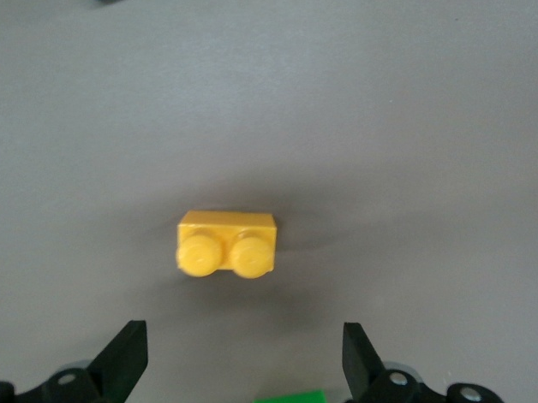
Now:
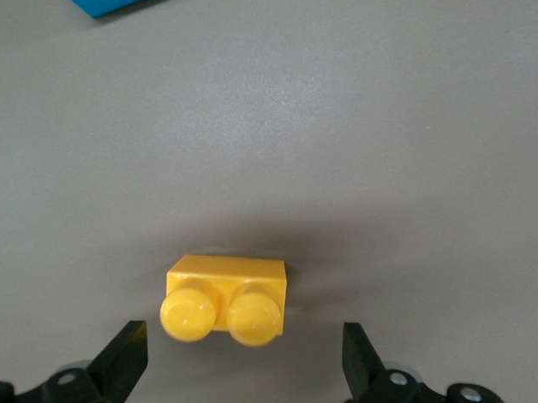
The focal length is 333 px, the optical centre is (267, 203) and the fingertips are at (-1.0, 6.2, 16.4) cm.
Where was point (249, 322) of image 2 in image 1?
[248, 259]
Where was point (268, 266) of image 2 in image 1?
[259, 218]
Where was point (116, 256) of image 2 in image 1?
[129, 213]
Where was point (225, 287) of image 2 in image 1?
[227, 234]
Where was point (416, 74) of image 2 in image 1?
[382, 54]
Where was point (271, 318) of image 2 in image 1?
[265, 256]
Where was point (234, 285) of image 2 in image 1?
[233, 232]
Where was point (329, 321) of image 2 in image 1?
[310, 261]
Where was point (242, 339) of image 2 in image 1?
[243, 272]
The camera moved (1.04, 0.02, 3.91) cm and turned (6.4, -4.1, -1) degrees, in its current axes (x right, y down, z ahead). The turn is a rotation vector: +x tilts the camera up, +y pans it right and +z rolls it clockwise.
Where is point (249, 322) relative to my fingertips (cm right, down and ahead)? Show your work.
Same point in image 1: (248, 259)
Lens distortion: small
Corrected for the turn = (248, 259) rotated by (-6.4, 4.1, 1) degrees = (270, 298)
Shift in y = 298 - 322 = -24 px
Pixels from centre = 298 - 203 = 95 px
Depth = (focal length · move down - pixels from centre · move ahead) / shift = (333 · 0.02 - 95 · 3.91) / (-24) = (6.66 - 371.45) / (-24) = -364.79 / (-24) = 15.2 cm
Right of the camera = (x - centre x) · depth / focal length = (249 - 267) · 15.2 / 333 = -0.8 cm
Down from the camera = (y - centre y) · depth / focal length = (322 - 203) · 15.2 / 333 = 5.4 cm
Offset = (right, down, depth) - fingertips = (-0.8, 5.4, 15.2) - (-1.0, 6.2, 16.4) = (0.2, -0.8, -1.2) cm
Is that point where the fingertips would close? yes
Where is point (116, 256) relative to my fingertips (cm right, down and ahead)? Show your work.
Same point in image 1: (129, 213)
Lens distortion: small
Corrected for the turn = (129, 213) rotated by (-6.4, 4.1, 1) degrees = (155, 248)
Shift in x = 155 - 116 = 39 px
Pixels from centre = 155 - 267 = -112 px
Depth = (focal length · move right - pixels from centre · move ahead) / shift = (333 · 1.04 - (-112) · 3.91) / 39 = (346.32 - (-437.92)) / 39 = 784.24 / 39 = 20.1 cm
Right of the camera = (x - centre x) · depth / focal length = (116 - 267) · 20.1 / 333 = -9.1 cm
Down from the camera = (y - centre y) · depth / focal length = (256 - 203) · 20.1 / 333 = 3.2 cm
Offset = (right, down, depth) - fingertips = (-9.1, 3.2, 20.1) - (-1.0, 6.2, 16.4) = (-8.1, -3.0, 3.7) cm
Is that point where the fingertips would close? no
